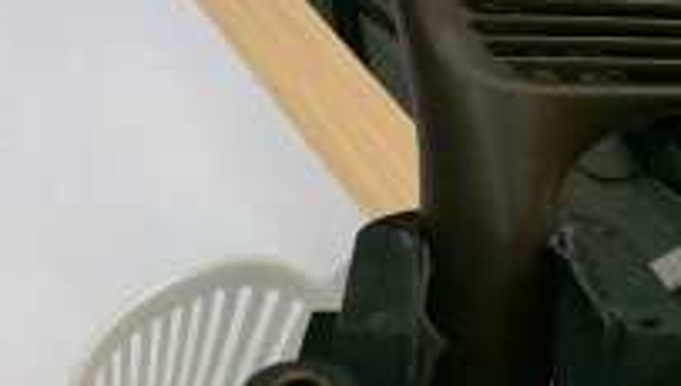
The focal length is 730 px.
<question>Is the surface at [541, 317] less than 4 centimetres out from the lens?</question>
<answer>No</answer>
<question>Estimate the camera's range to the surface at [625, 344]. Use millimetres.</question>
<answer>Approximately 67 millimetres</answer>
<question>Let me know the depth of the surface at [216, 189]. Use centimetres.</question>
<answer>Approximately 35.9 centimetres</answer>
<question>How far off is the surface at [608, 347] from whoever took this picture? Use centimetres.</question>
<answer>Approximately 6.9 centimetres</answer>
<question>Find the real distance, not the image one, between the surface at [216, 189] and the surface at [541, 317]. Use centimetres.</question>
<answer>Approximately 28.6 centimetres</answer>
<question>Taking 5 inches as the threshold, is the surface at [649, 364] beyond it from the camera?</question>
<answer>No</answer>
